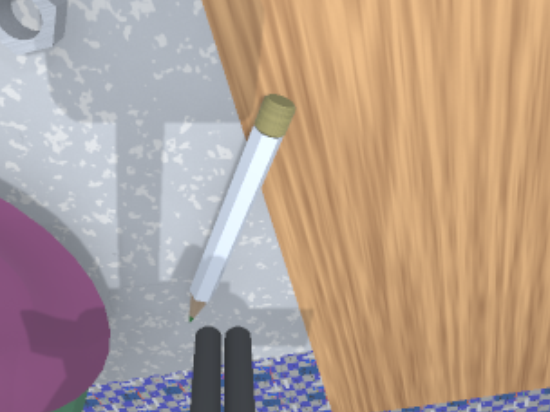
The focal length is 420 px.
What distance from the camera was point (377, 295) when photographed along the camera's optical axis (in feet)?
0.644

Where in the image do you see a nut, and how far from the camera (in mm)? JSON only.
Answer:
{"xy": [8, 22], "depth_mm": 106}

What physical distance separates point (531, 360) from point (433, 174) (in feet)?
0.429

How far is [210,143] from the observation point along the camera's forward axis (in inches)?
5.61

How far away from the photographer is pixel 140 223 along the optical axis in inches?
6.34

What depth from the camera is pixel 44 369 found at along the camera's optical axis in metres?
0.195

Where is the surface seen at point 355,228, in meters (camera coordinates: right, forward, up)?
(0.030, 0.172, -0.008)

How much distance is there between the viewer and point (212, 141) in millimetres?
142

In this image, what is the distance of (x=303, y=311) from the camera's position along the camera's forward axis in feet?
0.654

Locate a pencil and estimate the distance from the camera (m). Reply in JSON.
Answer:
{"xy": [241, 197], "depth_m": 0.145}

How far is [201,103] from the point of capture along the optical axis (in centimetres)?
13.3

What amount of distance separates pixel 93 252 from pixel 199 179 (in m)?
0.057

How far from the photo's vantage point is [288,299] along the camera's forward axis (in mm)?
194

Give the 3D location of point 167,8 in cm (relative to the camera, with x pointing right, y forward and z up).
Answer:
(-3.1, 11.4, 5.7)
